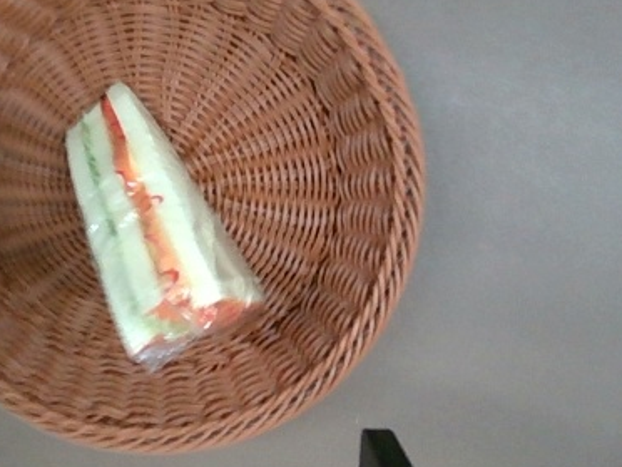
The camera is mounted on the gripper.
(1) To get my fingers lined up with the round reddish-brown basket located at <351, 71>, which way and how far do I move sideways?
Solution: 8.0 cm to the right to line up with the round reddish-brown basket located at <351, 71>.
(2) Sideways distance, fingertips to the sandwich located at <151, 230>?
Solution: It comes to 1.9 cm to the left.
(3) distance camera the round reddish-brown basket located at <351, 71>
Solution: 33.5 cm, roughly.
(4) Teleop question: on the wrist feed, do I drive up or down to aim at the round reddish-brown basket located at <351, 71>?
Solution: The gripper should go up.
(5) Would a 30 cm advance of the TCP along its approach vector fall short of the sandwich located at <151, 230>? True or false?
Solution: False.
